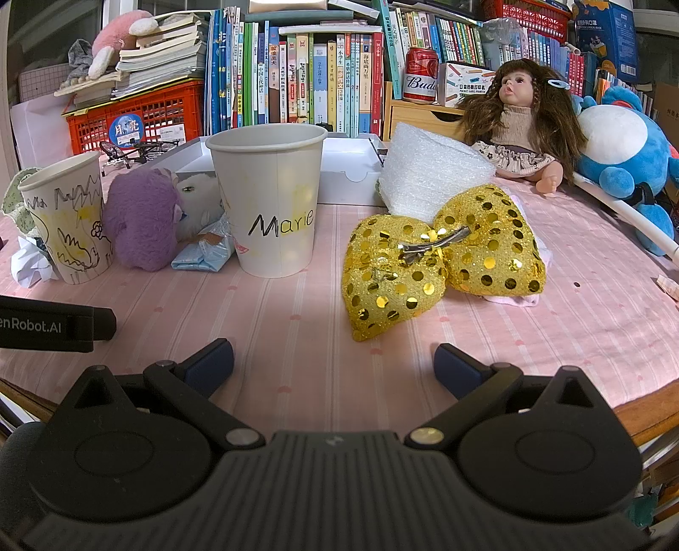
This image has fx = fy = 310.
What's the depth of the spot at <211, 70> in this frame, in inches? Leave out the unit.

19.8

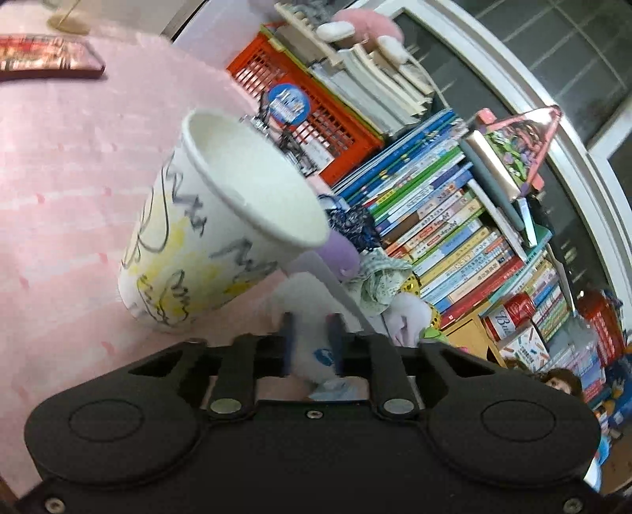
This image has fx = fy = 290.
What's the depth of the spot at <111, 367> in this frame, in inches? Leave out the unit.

3.8

